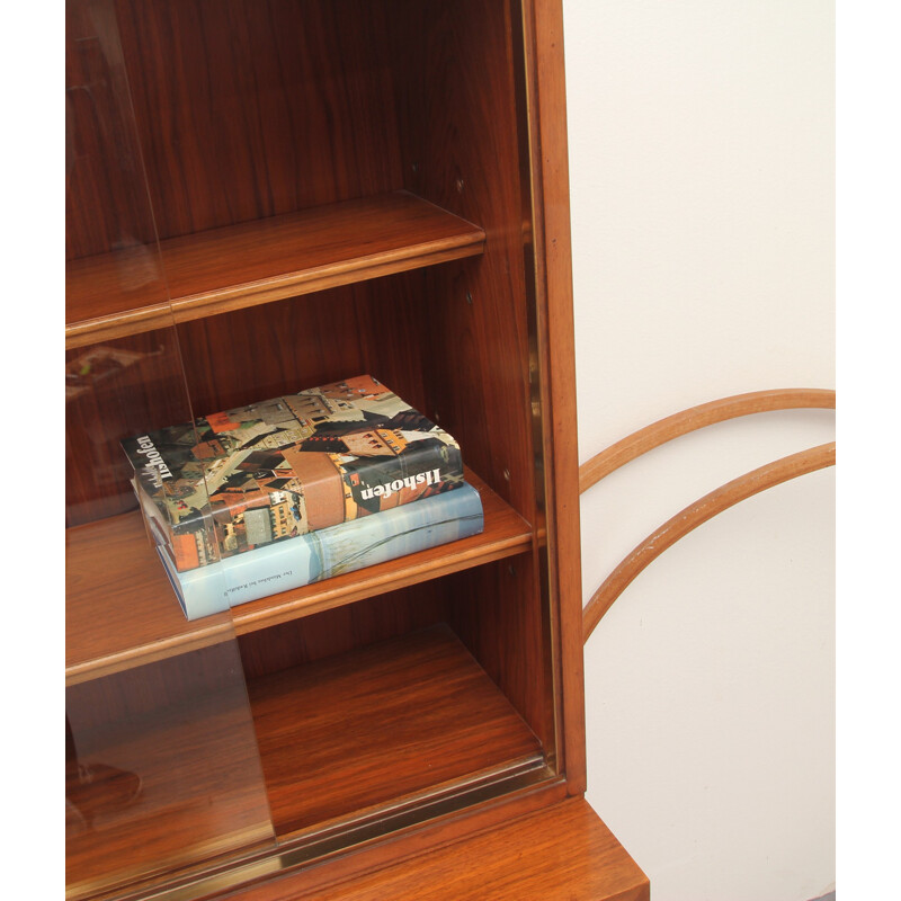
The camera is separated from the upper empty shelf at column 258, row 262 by 114.3 centimetres.
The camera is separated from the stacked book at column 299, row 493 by 115.3 centimetres.
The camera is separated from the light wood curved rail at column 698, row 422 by 155.4 centimetres.
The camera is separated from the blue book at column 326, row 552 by 115.9 centimetres.
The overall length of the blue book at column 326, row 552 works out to 23.0 centimetres.
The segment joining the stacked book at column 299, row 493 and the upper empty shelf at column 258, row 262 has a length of 16.8 centimetres.
